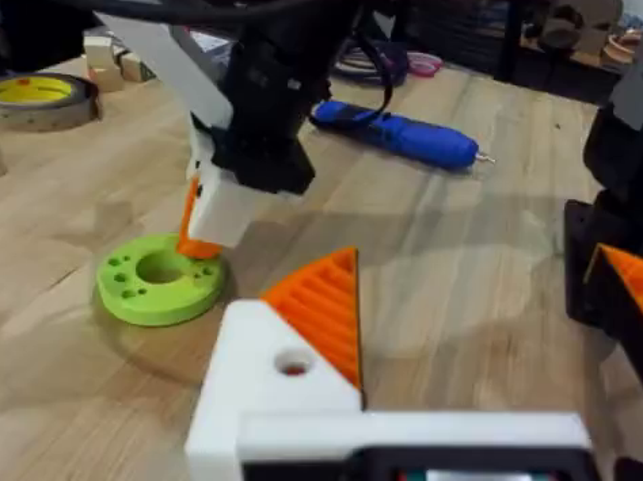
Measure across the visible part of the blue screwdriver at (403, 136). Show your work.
Actual span: about 4.2 cm
Endpoints: (400, 153), (408, 119)
Span in the image = sqrt((408 - 400)^2 + (153 - 119)^2) = 35 px
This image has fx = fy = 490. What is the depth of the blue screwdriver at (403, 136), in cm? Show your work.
Depth = focal length * actual span / span in the image = 490 * 4.2 / 35 = 58.8 cm
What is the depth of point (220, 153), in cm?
28.6
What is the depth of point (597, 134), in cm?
41.8
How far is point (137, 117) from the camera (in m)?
0.592
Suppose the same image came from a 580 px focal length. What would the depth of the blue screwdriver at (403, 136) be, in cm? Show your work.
Depth = focal length * actual span / span in the image = 580 * 4.2 / 35 = 69.6 cm
